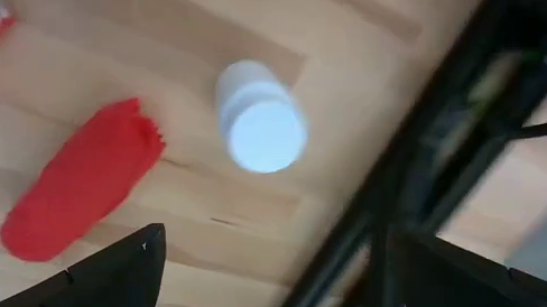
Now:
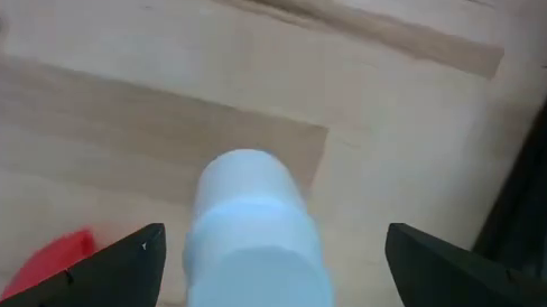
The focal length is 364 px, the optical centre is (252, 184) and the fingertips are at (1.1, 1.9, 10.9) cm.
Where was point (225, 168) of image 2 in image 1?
[244, 68]
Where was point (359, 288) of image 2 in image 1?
[307, 169]
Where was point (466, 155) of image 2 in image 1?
[386, 91]
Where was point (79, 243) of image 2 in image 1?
[130, 110]
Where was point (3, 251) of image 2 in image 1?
[69, 105]
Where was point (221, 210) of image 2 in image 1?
[246, 90]
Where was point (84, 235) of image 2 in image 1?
[134, 104]
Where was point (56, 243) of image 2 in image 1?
[113, 106]
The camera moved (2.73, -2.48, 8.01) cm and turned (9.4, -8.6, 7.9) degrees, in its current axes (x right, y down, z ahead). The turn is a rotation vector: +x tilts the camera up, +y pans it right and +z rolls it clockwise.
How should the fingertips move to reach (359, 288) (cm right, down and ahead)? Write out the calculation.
Same point in image 1: (307, 169)
Lens distortion: small
Corrected for the turn = (307, 169) rotated by (-9.4, 8.6, -7.9) degrees = (366, 218)
Parallax in y = 218 − 288 = -70 px
Pixels from centre = 218 − 184 = 34 px
Depth = (focal length × move down − pixels from centre × move ahead) / parallax = (364 × (-2.48) − 34 × 8.01) / (-70) = (-902.72 − 272.34) / (-70) = -1175.06 / (-70) = 16.8 cm
Right of the camera = (x − centre x) × depth / focal length = (359 − 252) × 16.8 / 364 = 4.9 cm
Down from the camera = (y − centre y) × depth / focal length = (288 − 184) × 16.8 / 364 = 4.8 cm
From the fingertips = (right, down, depth) − fingertips = (4.9, 4.8, 16.8) − (1.1, 1.9, 10.9) = (3.8, 2.9, 5.9) cm
Between the fingers? no
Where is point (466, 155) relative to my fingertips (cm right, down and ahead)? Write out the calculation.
Same point in image 1: (386, 91)
Lens distortion: small
Corrected for the turn = (386, 91) rotated by (-9.4, 8.6, -7.9) degrees = (435, 127)
Parallax in x = 435 − 466 = -31 px
Pixels from centre = 435 − 252 = 183 px
Depth = (focal length × move right − pixels from centre × move ahead) / parallax = (364 × 2.73 − 183 × 8.01) / (-31) = (993.72 − 1465.83) / (-31) = -472.11 / (-31) = 15.2 cm
Right of the camera = (x − centre x) × depth / focal length = (466 − 252) × 15.2 / 364 = 8.9 cm
Down from the camera = (y − centre y) × depth / focal length = (155 − 184) × 15.2 / 364 = -1.2 cm
From the fingertips = (right, down, depth) − fingertips = (8.9, -1.2, 15.2) − (1.1, 1.9, 10.9) = (7.8, -3.1, 4.3) cm
Between the fingers? no
